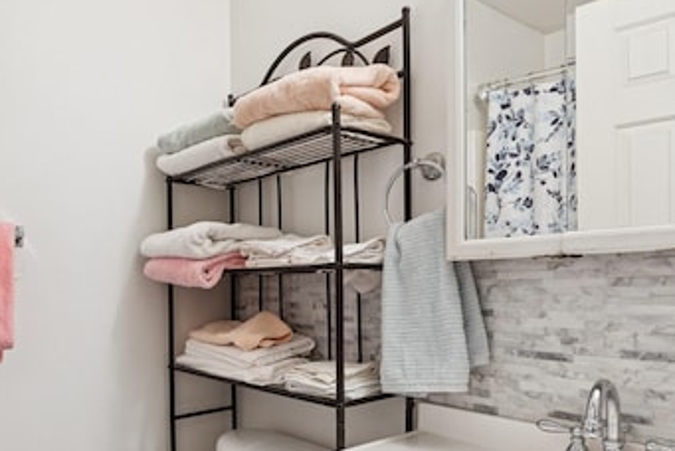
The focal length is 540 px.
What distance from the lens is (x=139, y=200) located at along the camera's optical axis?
1489 mm

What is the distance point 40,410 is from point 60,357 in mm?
139

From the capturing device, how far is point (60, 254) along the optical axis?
1.31m

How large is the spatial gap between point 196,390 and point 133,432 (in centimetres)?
22

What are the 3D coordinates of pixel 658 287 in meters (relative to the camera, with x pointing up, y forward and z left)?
(-0.10, 0.92, -0.49)

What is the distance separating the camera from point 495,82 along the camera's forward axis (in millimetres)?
1091

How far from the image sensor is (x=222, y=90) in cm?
174

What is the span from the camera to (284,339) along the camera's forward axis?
4.40ft

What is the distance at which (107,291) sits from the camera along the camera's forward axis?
1.39 metres

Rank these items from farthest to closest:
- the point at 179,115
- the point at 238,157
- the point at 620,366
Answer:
the point at 179,115, the point at 238,157, the point at 620,366

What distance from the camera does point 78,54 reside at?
1403 millimetres

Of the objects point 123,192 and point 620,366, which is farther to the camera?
point 123,192

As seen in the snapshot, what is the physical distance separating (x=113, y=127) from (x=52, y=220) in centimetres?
31

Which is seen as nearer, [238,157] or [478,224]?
[478,224]

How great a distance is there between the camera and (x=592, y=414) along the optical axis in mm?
897

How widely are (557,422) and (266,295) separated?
0.85 metres

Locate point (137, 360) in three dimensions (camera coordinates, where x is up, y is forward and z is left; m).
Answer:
(-0.38, 1.43, 0.56)

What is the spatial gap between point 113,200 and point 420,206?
81cm

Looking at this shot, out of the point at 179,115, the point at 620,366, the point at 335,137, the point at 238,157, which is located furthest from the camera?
the point at 179,115

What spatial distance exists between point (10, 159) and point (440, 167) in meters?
1.01

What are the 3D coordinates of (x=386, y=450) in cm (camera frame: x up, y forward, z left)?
(-45, 106, -9)

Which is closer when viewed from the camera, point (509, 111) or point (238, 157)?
point (509, 111)

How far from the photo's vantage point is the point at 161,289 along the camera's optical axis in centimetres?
150
